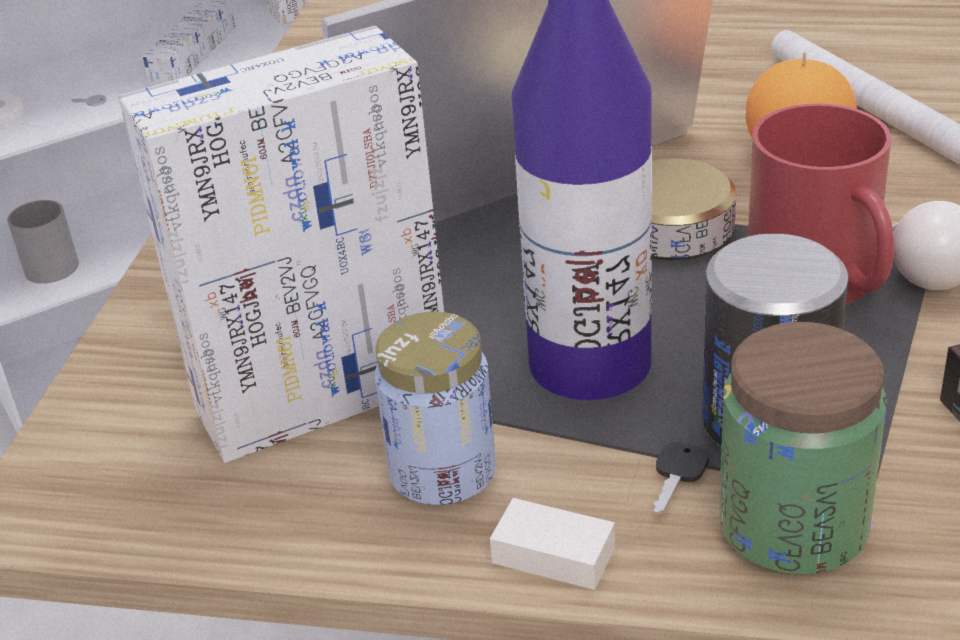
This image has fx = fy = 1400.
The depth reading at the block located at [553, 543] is 72.3 centimeters.
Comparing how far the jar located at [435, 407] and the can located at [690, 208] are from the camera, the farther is the can.
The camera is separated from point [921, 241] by 87.1 centimeters.
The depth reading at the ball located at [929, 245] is 86.8 centimeters.
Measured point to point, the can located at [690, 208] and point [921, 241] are 15.2 centimeters apart.
